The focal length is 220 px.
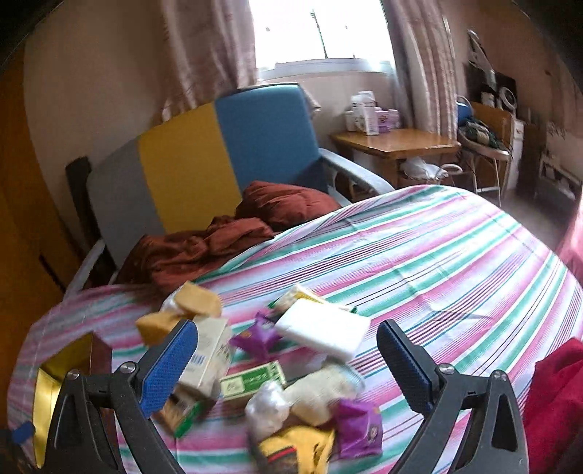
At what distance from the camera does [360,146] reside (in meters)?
0.859

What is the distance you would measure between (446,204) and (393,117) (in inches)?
36.58

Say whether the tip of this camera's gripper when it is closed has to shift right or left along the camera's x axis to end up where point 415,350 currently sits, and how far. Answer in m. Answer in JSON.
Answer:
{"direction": "right", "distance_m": 0.053}

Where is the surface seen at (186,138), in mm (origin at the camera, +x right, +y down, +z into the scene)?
(-413, -483, 771)

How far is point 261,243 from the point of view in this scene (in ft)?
1.423

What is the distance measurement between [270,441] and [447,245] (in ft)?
1.350

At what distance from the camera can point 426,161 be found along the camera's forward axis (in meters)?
0.865

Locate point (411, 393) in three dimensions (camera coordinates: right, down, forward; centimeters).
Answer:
(5.0, 5.5, 6.6)

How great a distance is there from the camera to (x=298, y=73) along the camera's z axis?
93.4 centimetres

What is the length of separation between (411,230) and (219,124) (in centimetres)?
81.0

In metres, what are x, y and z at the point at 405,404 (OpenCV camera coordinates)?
(0.128, 0.160, 0.174)

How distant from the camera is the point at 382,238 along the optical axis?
15.52 inches

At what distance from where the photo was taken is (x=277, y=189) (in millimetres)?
649

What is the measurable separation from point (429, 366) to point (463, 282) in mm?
303

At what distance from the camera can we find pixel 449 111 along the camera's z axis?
2.920 feet

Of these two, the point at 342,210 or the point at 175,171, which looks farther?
the point at 175,171

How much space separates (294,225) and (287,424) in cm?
47.8

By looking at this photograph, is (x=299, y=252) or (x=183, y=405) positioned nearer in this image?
(x=183, y=405)

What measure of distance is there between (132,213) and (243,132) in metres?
0.616

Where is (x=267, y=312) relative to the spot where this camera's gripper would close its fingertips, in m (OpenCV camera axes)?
(-0.028, 0.049, 0.196)

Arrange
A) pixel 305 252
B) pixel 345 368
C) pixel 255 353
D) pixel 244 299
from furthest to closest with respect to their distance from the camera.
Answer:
pixel 305 252
pixel 244 299
pixel 255 353
pixel 345 368

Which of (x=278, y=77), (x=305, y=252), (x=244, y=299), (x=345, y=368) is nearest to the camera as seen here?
(x=345, y=368)

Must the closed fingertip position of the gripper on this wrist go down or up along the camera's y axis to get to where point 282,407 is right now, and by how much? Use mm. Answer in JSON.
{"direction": "down", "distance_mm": 102}

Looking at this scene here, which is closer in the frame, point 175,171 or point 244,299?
point 244,299

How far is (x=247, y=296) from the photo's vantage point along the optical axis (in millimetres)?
355

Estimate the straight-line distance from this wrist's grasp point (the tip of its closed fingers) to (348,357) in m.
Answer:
0.116

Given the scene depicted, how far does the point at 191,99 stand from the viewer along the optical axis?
2.690 feet
